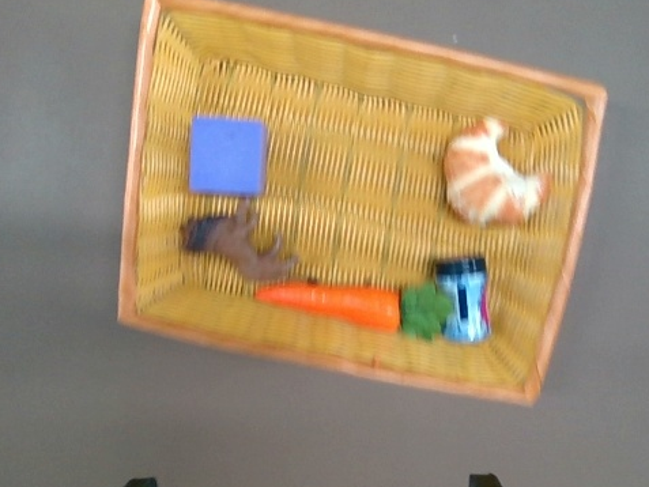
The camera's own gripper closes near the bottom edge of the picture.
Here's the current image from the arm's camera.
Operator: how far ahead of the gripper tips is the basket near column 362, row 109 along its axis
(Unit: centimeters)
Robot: 36 centimeters.
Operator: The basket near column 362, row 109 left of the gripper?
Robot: No.
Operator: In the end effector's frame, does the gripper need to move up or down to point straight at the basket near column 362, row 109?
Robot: Up.
